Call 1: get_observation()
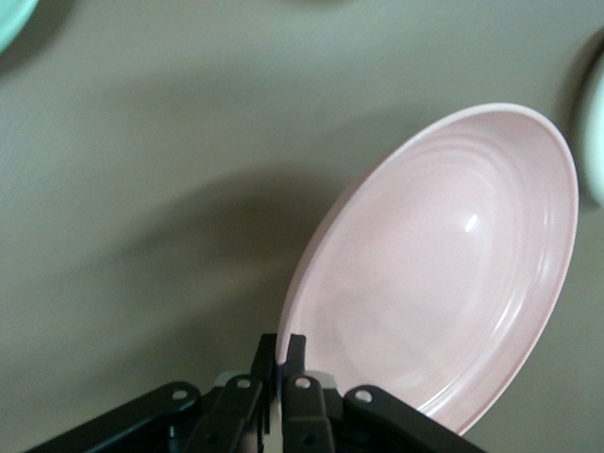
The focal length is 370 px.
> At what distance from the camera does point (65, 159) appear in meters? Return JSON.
{"result_m": 0.193}
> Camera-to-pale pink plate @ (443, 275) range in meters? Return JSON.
{"result_m": 0.208}
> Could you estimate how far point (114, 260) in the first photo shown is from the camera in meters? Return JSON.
{"result_m": 0.216}
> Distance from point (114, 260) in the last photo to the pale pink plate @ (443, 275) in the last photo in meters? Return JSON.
{"result_m": 0.192}
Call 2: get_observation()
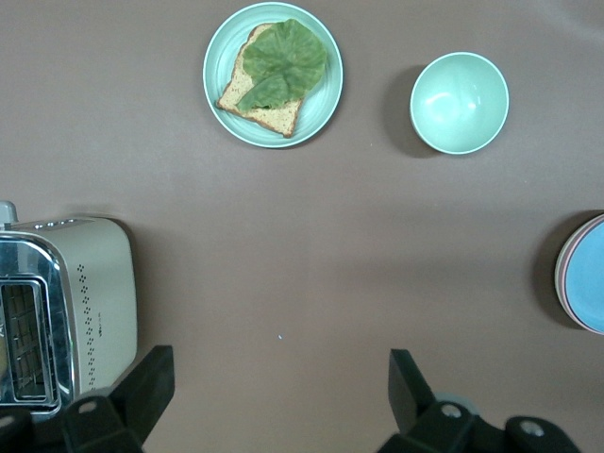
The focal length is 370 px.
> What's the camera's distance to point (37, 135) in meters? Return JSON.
{"result_m": 0.548}
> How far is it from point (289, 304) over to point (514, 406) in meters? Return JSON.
{"result_m": 0.422}
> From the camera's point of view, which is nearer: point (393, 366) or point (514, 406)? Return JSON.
{"result": "point (393, 366)"}
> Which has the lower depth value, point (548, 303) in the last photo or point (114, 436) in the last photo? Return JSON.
{"result": "point (114, 436) in the last photo"}
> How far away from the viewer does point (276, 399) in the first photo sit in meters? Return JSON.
{"result_m": 0.136}
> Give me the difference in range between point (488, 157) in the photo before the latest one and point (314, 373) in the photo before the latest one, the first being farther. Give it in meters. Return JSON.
{"result_m": 0.054}
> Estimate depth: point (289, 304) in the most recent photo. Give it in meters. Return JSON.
{"result_m": 0.587}
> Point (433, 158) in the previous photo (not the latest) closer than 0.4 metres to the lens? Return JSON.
{"result": true}
